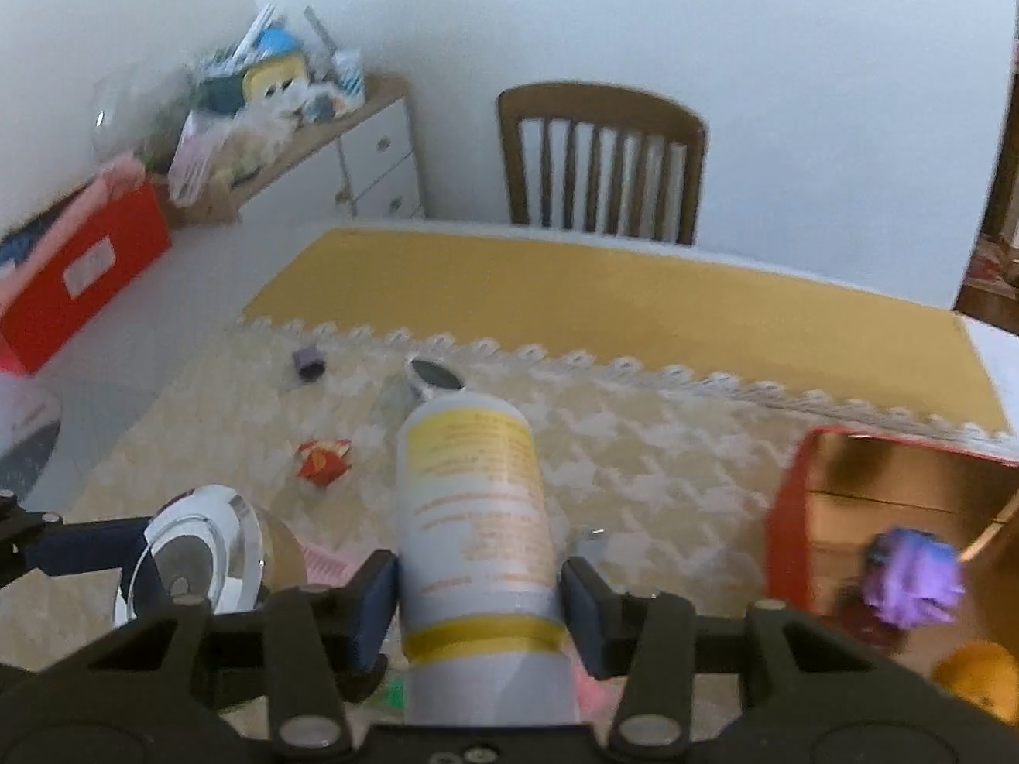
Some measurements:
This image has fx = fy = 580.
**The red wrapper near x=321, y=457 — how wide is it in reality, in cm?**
A gripper closing on the red wrapper near x=321, y=457 needs an opening of about 3.3 cm.

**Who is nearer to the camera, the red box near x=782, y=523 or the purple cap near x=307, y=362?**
Of the two, the red box near x=782, y=523 and the purple cap near x=307, y=362, the one nearest the camera is the red box.

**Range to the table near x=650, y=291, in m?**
The range from the camera to the table near x=650, y=291 is 0.449 m.

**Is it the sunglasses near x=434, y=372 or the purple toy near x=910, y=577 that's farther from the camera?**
Looking at the sunglasses near x=434, y=372 and the purple toy near x=910, y=577, the one further back is the sunglasses.

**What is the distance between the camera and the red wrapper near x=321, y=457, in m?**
Relative to the camera, the red wrapper near x=321, y=457 sits at a depth of 0.330 m.

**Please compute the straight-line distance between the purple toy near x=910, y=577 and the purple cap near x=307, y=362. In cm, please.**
Measured in 3D, the distance from the purple toy near x=910, y=577 to the purple cap near x=307, y=362 is 39.7 cm.

